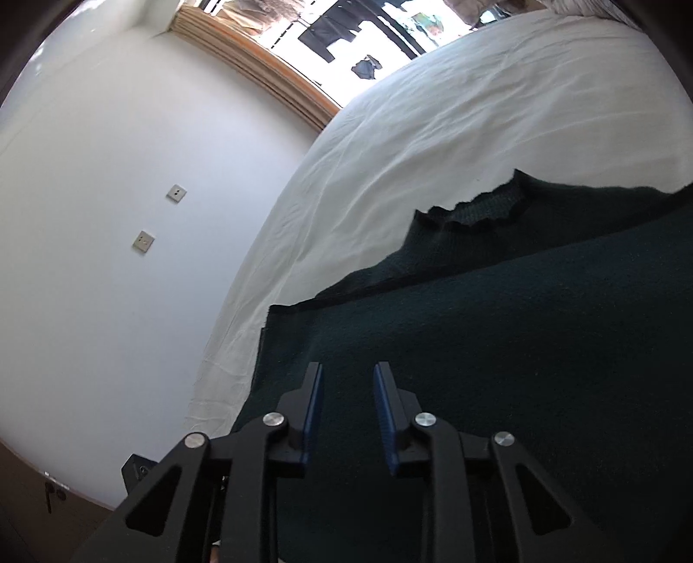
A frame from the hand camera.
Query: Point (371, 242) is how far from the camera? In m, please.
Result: 0.292 meters.
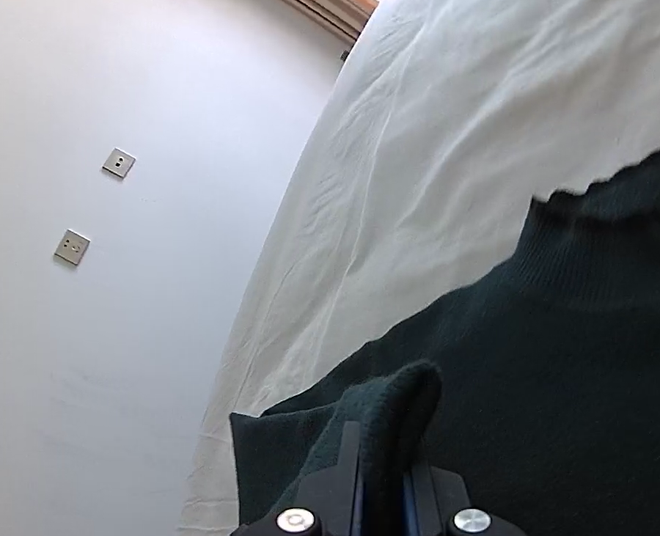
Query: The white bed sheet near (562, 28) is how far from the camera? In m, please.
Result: 0.333 meters.
